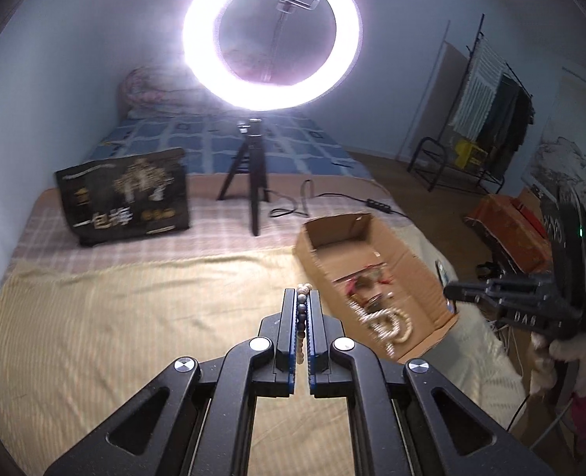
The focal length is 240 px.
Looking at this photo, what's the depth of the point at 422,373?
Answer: 5.9 centimetres.
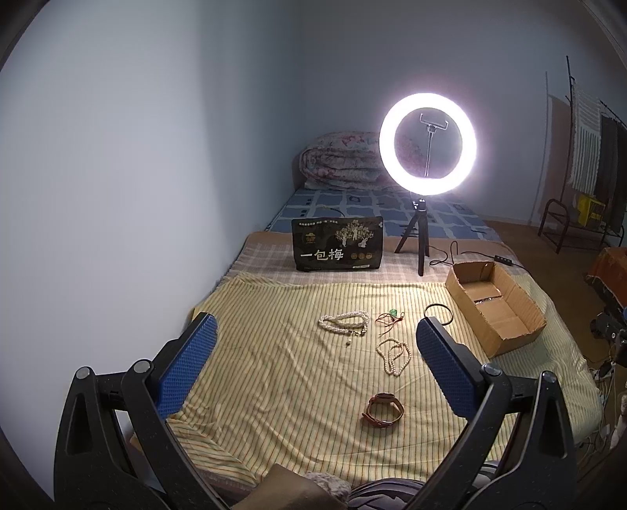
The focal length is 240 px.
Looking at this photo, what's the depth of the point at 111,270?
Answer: 28.4 centimetres.
